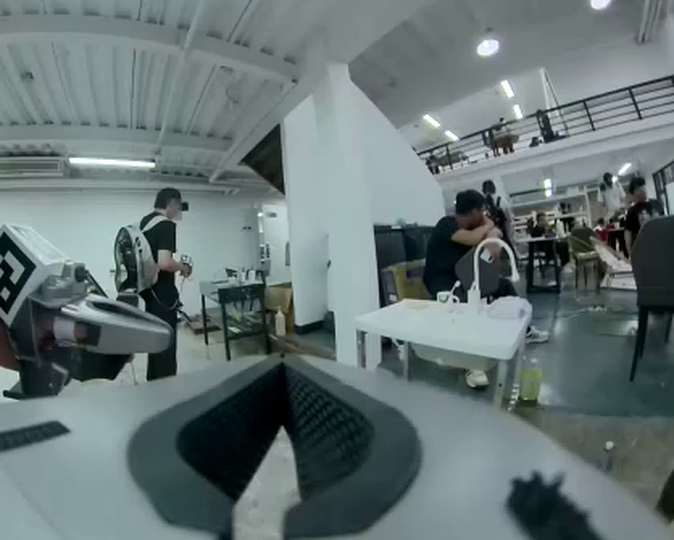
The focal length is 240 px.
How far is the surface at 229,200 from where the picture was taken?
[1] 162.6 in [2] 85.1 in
1
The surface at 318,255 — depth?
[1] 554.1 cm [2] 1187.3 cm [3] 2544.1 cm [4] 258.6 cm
4
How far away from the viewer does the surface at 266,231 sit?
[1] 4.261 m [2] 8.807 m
1
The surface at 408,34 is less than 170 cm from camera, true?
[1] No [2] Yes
1
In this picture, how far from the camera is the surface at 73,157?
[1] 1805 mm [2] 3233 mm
1
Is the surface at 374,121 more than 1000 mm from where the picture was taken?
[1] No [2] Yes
2
